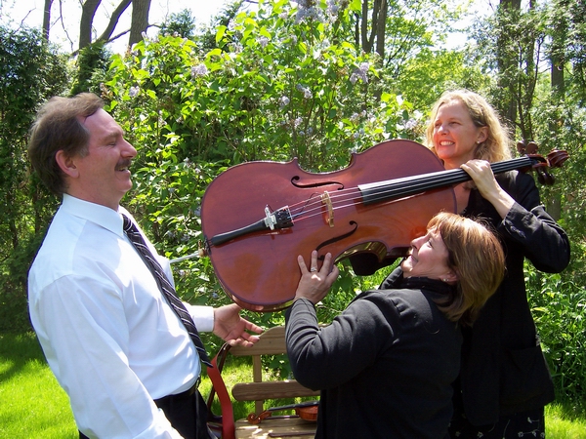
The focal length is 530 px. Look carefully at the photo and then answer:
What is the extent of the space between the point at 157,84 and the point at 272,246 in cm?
245

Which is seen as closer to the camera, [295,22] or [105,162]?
[105,162]

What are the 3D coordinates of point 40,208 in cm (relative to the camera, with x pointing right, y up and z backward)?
(-348, 15, -730)

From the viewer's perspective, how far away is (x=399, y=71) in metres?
22.6

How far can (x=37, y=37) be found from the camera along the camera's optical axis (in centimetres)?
743

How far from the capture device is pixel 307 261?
6.15 ft

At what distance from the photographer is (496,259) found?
171 cm

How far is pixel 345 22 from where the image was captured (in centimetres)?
338

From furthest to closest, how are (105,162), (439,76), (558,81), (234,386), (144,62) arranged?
(439,76), (558,81), (144,62), (234,386), (105,162)

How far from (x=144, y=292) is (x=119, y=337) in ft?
0.62

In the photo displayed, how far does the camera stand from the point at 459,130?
7.25 ft

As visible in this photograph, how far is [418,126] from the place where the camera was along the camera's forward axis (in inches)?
136

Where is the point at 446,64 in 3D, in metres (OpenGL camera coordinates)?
(6.30, 6.34, -21.69)

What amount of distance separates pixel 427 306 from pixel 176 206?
2.48m

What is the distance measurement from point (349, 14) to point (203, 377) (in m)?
3.18

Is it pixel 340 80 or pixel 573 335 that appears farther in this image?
pixel 573 335

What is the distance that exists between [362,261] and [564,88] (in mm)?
5106

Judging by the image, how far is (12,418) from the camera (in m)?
3.88

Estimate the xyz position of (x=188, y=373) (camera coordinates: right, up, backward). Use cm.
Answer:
(-36, -53, -184)

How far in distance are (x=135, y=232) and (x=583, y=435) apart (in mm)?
3216

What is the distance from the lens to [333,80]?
3.36 metres

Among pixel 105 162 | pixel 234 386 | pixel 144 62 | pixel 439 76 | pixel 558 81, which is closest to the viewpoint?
pixel 105 162

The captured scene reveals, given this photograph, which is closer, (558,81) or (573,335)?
(573,335)
